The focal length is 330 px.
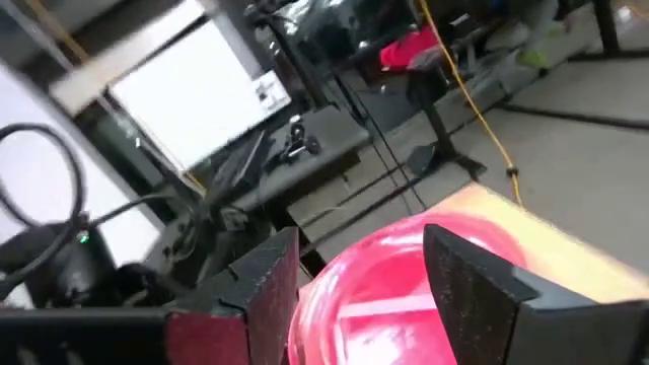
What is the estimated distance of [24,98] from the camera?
2.524 m

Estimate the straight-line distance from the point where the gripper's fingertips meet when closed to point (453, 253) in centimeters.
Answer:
3.3

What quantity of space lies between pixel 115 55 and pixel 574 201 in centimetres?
310.0

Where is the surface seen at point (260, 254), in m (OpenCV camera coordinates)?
(-0.017, 0.018, 0.081)

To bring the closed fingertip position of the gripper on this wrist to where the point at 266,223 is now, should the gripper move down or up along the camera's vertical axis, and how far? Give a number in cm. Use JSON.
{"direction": "down", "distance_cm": 5.9}

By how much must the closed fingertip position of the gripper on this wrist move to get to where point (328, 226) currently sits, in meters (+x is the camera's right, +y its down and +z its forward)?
(-0.022, 0.285, 2.218)

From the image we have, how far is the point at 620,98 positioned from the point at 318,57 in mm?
2142

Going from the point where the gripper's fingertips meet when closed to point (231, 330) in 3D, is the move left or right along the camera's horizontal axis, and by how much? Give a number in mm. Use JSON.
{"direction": "left", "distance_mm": 26}

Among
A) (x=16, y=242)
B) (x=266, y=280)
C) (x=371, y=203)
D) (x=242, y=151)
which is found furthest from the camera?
(x=371, y=203)

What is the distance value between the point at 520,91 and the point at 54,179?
348.6 cm

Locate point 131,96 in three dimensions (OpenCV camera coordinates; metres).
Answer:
(-1.469, -0.642, 2.418)

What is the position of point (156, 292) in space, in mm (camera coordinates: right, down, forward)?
(-168, 106, 317)

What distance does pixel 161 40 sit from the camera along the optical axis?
247.8cm

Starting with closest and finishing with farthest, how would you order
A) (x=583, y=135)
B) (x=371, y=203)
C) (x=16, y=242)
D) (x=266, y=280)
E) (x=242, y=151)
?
(x=266, y=280)
(x=16, y=242)
(x=242, y=151)
(x=583, y=135)
(x=371, y=203)

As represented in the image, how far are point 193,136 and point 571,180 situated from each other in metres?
2.445

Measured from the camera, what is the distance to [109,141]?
2832 mm

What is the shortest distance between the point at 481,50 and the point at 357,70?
102.6cm

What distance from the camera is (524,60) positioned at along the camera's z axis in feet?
8.411

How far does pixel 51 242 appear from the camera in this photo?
0.870ft

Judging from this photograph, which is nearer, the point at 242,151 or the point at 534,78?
the point at 242,151

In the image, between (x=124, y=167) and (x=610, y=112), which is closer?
(x=610, y=112)

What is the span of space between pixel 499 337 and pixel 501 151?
2.223 metres

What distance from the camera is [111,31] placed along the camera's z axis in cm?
246.5

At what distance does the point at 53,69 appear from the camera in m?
2.570

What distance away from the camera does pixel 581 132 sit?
1.787 m

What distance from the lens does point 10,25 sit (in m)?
2.449

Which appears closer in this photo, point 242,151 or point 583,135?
point 242,151
